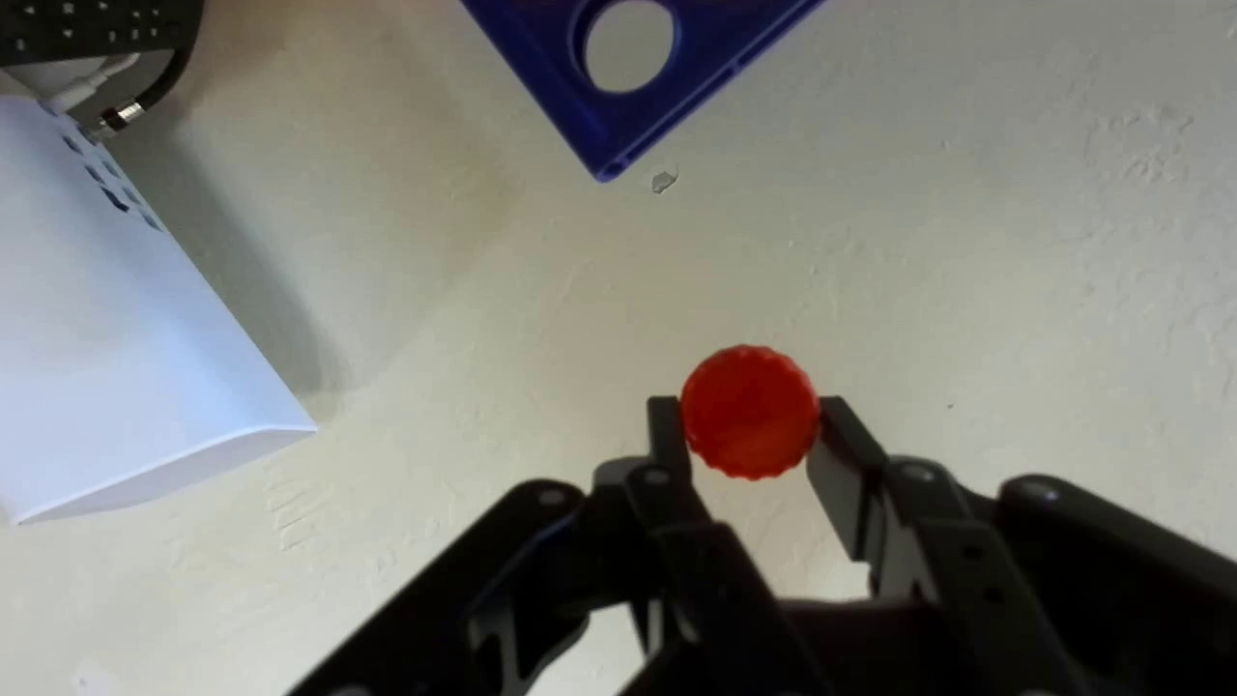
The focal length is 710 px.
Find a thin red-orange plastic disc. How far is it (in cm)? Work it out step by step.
Pixel: (749, 399)
Opposite edges: (703, 458), (796, 366)
Apparent span = sqrt((796 - 703)^2 + (458 - 366)^2) = 131 px
Real span: about 2.9 cm
Distance from the camera = focal length * real span / apparent span = 710 * 2.9 / 131 = 15.7 cm
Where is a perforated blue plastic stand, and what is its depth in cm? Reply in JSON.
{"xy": [612, 124], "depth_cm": 17.2}
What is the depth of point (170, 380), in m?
0.30
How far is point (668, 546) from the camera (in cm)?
9.9
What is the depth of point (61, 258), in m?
0.30
